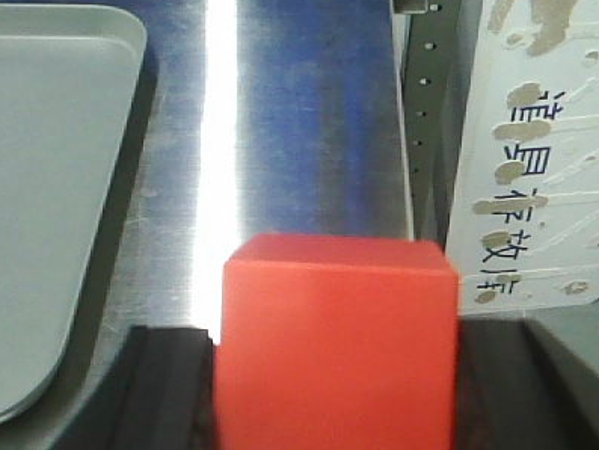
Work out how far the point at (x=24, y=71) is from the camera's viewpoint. ~40.3 cm
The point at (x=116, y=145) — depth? ~36.1 cm
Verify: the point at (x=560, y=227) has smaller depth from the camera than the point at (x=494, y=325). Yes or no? no
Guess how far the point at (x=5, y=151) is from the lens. ~37.0 cm
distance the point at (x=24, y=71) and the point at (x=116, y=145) ~8.5 cm
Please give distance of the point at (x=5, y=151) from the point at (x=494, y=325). ~31.4 cm
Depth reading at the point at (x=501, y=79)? ~86.4 cm
